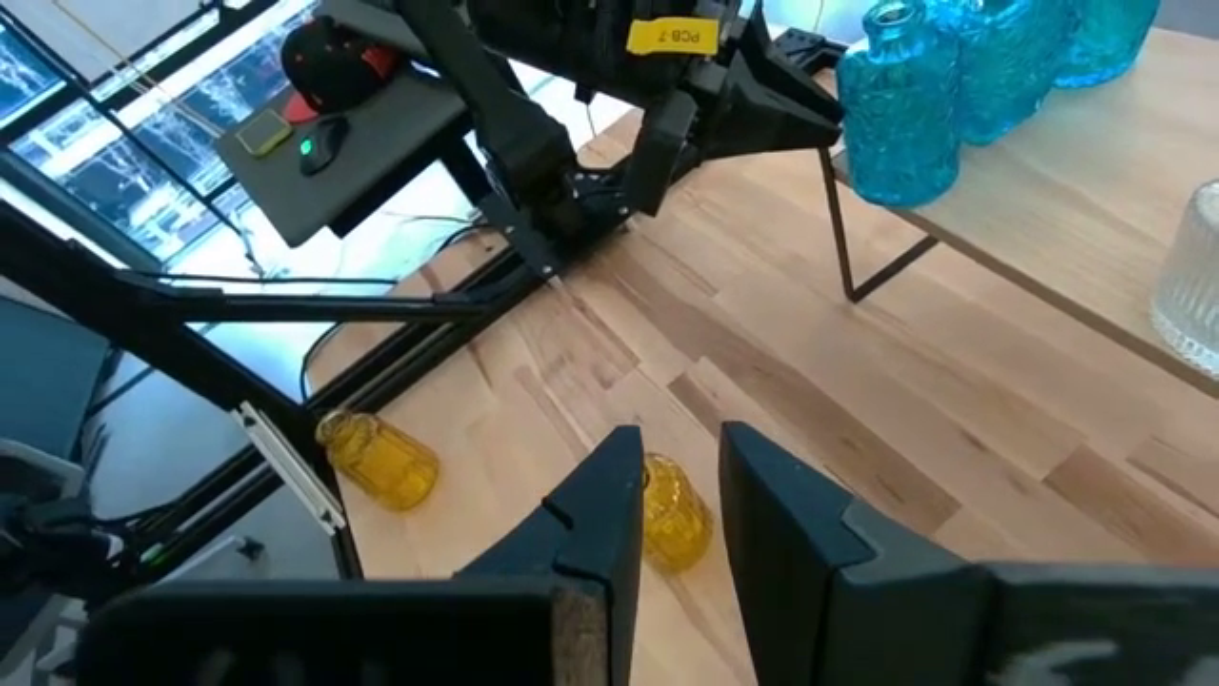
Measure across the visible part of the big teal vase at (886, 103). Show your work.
Real span: about 5.8 cm
Endpoints: (845, 104), (955, 102)
Span in pixels = sqrt((955 - 845)^2 + (104 - 102)^2) = 110 px
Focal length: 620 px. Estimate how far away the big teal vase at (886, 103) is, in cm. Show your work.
Distance from the camera = focal length * real span / span in pixels = 620 * 5.8 / 110 = 32.7 cm
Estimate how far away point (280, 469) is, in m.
0.59
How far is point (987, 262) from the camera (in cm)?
33.7
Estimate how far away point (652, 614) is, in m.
0.43
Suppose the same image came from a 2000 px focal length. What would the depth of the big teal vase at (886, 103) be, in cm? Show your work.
Distance from the camera = focal length * real span / span in pixels = 2000 * 5.8 / 110 = 105.5 cm
